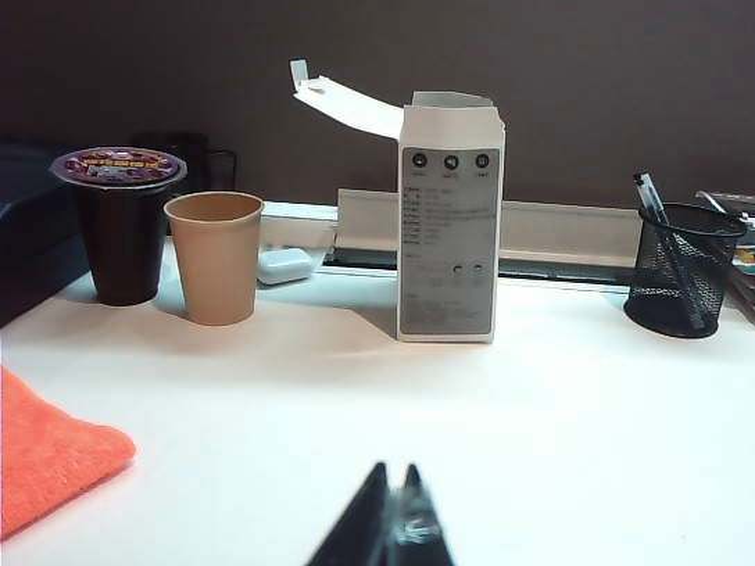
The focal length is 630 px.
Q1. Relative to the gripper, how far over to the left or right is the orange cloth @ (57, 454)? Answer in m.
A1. left 0.206

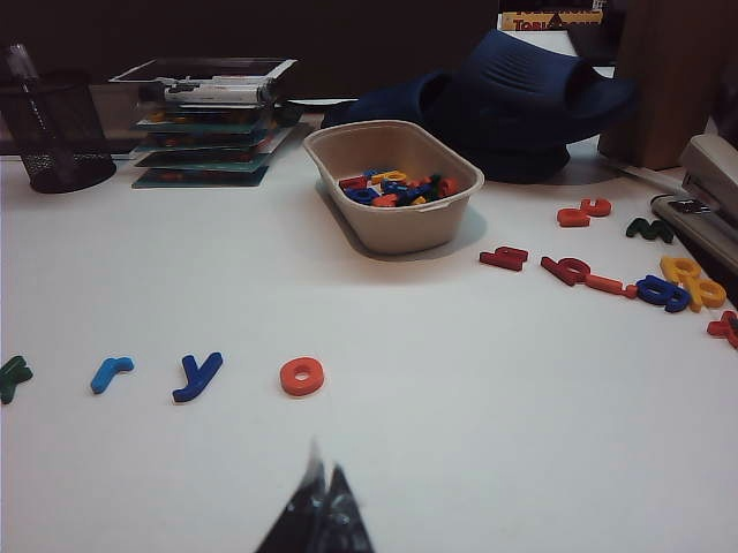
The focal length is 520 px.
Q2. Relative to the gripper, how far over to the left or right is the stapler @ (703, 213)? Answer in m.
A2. right 0.256

